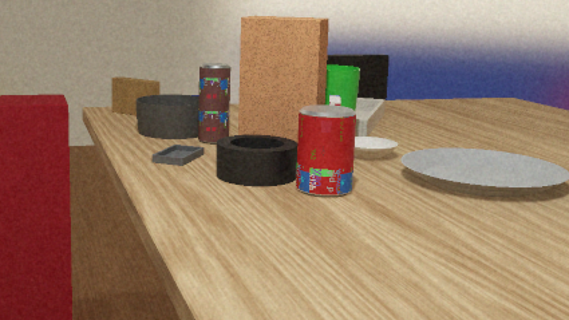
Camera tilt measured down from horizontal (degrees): 13 deg
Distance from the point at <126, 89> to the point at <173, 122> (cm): 27 cm
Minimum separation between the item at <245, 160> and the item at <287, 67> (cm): 2 cm
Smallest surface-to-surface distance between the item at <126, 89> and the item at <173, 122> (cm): 8 cm
